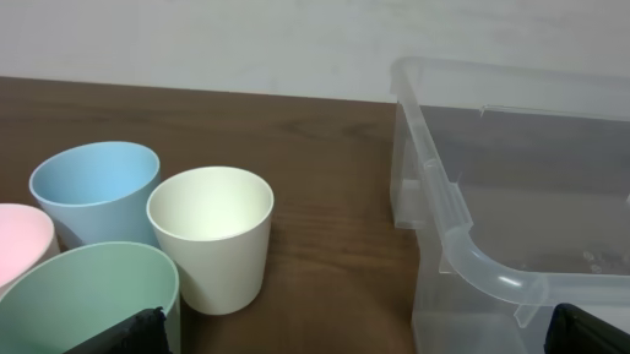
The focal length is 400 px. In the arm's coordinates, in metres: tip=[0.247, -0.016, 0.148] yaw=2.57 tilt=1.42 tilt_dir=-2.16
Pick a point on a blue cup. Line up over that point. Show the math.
Blue cup: at (92, 184)
Going straight down, the gripper lands: below the image
Offset right in the image ~ -0.180 m
Offset up in the image ~ 0.184 m
Image right, in the arm's axes = (cos(yaw), sin(yaw)) = (cos(2.57), sin(2.57)) = (-0.841, 0.541)
Image up, in the arm's axes = (-sin(yaw), cos(yaw)) = (-0.541, -0.841)
Move = offset right * image right + offset up * image up = -0.180 * (-0.841, 0.541) + 0.184 * (-0.541, -0.841) = (0.052, -0.252) m
Goal = tip + move = (0.247, -0.016) + (0.052, -0.252) = (0.299, -0.268) m
Distance to move = sqrt(0.052**2 + (-0.252)**2) = 0.257 m
Lined up already (within 0.02 m)? 0.257 >= 0.02, so no
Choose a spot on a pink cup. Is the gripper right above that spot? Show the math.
Pink cup: at (5, 233)
Going straight down, the gripper lands: below the image
Offset right in the image ~ -0.195 m
Offset up in the image ~ 0.118 m
Image right, in the arm's axes = (cos(yaw), sin(yaw)) = (cos(2.57), sin(2.57)) = (-0.841, 0.541)
Image up, in the arm's axes = (-sin(yaw), cos(yaw)) = (-0.541, -0.841)
Move = offset right * image right + offset up * image up = -0.195 * (-0.841, 0.541) + 0.118 * (-0.541, -0.841) = (0.100, -0.205) m
Goal = tip + move = (0.247, -0.016) + (0.100, -0.205) = (0.347, -0.221) m
Distance to move = sqrt(0.100**2 + (-0.205)**2) = 0.228 m
Lined up (within 0.02 m)? 0.228 >= 0.02, so no
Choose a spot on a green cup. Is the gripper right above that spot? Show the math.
Green cup: at (108, 279)
Going straight down, the gripper lands: below the image
Offset right in the image ~ -0.123 m
Offset up in the image ~ 0.093 m
Image right, in the arm's axes = (cos(yaw), sin(yaw)) = (cos(2.57), sin(2.57)) = (-0.841, 0.541)
Image up, in the arm's axes = (-sin(yaw), cos(yaw)) = (-0.541, -0.841)
Move = offset right * image right + offset up * image up = -0.123 * (-0.841, 0.541) + 0.093 * (-0.541, -0.841) = (0.053, -0.145) m
Goal = tip + move = (0.247, -0.016) + (0.053, -0.145) = (0.300, -0.161) m
Distance to move = sqrt(0.053**2 + (-0.145)**2) = 0.154 m
Lined up (within 0.02 m)? 0.154 >= 0.02, so no
